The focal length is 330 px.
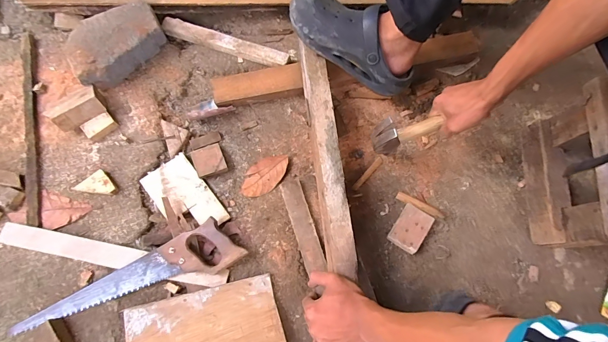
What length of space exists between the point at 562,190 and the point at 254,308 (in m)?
0.582

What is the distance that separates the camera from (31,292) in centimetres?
60.3

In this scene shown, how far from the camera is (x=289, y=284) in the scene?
612mm

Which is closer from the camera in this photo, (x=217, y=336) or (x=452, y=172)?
(x=217, y=336)

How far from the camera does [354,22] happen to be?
595 mm

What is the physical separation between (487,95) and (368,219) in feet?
0.986

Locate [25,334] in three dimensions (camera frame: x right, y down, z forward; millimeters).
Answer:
(-488, 286, 576)

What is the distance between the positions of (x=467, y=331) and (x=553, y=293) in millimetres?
455

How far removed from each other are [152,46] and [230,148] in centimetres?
28.3

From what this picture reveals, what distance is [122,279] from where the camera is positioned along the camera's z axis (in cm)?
60.0

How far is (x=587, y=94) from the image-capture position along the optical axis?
20.10 inches

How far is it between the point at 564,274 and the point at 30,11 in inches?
50.72

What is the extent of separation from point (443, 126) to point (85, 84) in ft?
2.331

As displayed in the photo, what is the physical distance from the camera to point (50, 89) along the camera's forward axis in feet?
2.382

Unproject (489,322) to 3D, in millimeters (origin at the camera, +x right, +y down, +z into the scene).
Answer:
(155, 126, 275)

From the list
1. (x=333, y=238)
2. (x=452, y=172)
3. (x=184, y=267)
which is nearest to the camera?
(x=333, y=238)

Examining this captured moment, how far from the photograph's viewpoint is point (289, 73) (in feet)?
2.271

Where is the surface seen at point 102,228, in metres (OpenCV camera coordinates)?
(-0.388, 0.112, 0.634)

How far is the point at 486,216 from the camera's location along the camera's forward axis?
2.095 ft

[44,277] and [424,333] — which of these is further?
[44,277]

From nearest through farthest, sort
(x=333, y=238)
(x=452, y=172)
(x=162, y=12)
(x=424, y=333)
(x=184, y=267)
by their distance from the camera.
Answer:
1. (x=424, y=333)
2. (x=333, y=238)
3. (x=184, y=267)
4. (x=452, y=172)
5. (x=162, y=12)

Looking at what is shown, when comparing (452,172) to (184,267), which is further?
(452,172)

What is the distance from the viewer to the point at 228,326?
57.9cm
